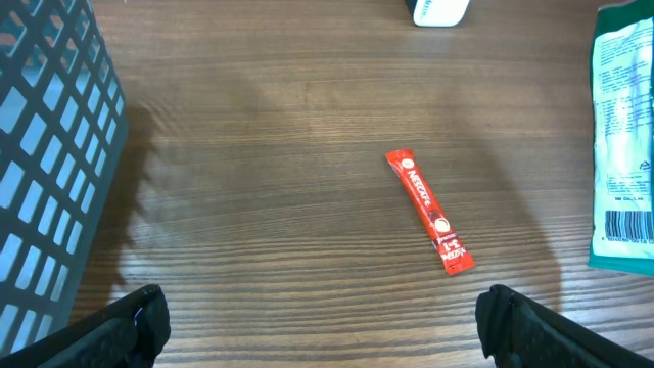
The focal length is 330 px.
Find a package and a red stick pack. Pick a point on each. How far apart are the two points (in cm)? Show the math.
Package: at (620, 52), depth: about 28.2 cm
Red stick pack: at (457, 259), depth: about 34.5 cm
Offset across the image: about 22.4 cm
Depth offset = 34.5 - 28.2 = 6.3 cm
Straight-line distance = sqrt(offset across the image^2 + depth offset^2) = sqrt(22.4^2 + 6.3^2) = 23.3 cm
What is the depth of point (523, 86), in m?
0.50
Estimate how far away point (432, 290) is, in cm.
33.4
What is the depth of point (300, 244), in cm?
34.0
